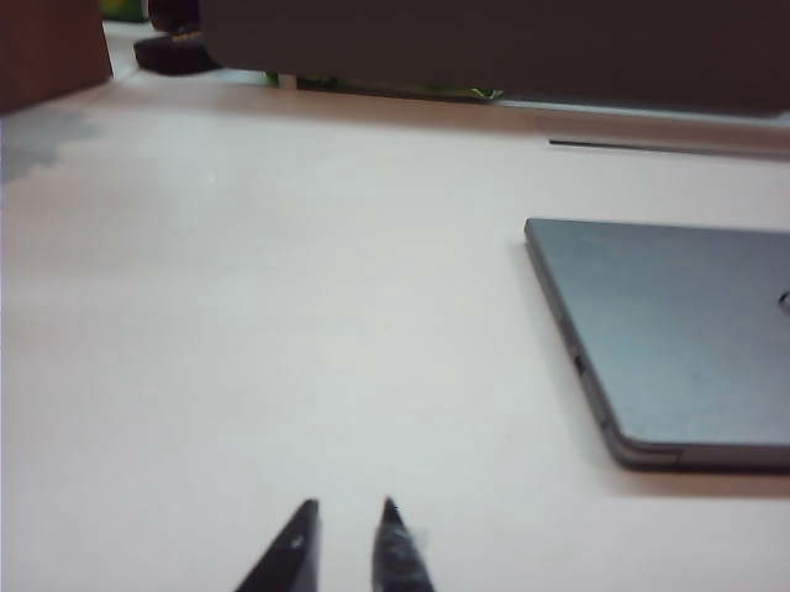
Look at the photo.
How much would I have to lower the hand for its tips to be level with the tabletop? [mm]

I'd estimate 127 mm.

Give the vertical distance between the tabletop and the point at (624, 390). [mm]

It's 20 mm up.

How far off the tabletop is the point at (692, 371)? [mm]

It's 20 mm up.

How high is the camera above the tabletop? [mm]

The camera is at 213 mm.

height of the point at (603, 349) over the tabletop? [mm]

It's 19 mm up.

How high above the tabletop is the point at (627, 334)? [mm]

Its height is 19 mm.

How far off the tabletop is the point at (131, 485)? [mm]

It's 0 mm up.

